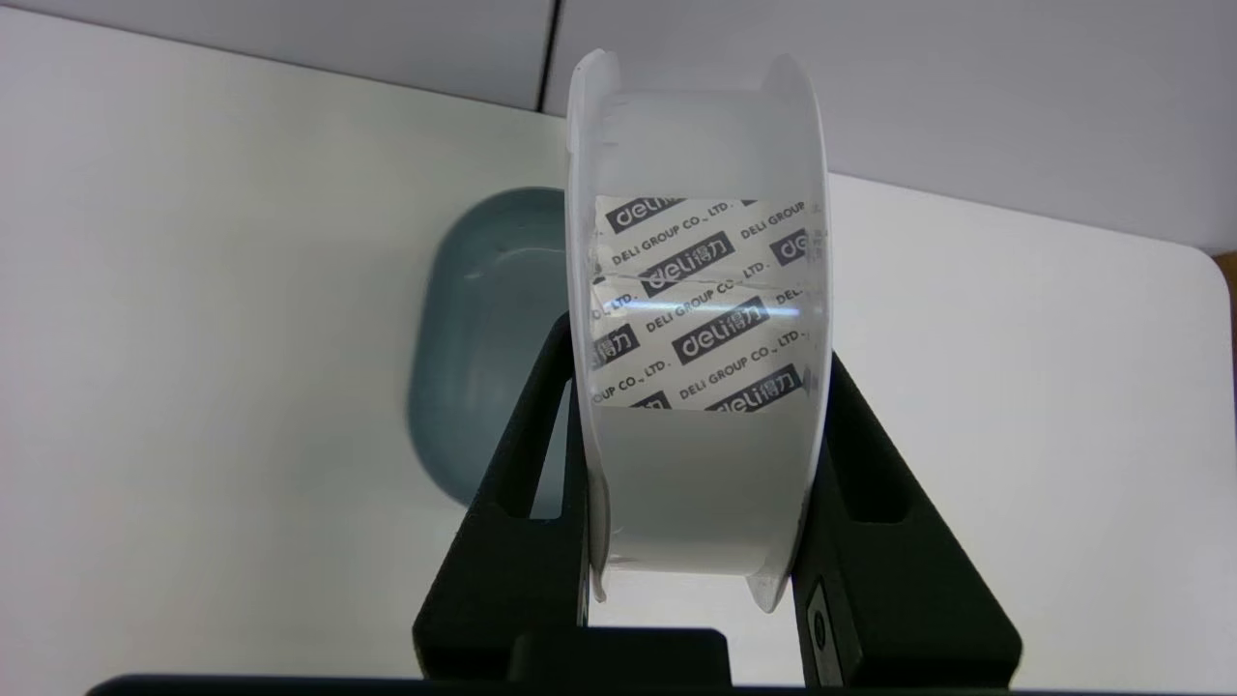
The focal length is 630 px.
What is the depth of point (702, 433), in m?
0.081
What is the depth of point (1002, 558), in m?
0.316
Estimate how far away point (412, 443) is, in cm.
26.1
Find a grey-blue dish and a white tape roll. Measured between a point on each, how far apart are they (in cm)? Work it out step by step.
Grey-blue dish: at (496, 298), depth ≈ 27.4 cm
White tape roll: at (698, 201), depth ≈ 8.5 cm
Difference in the image plane ≈ 6.6 cm
Depth difference = 27.4 − 8.5 = 18.9 cm
Distance = √(difference in the image plane² + depth difference²) = √(6.6² + 18.9²) = 20.0 cm
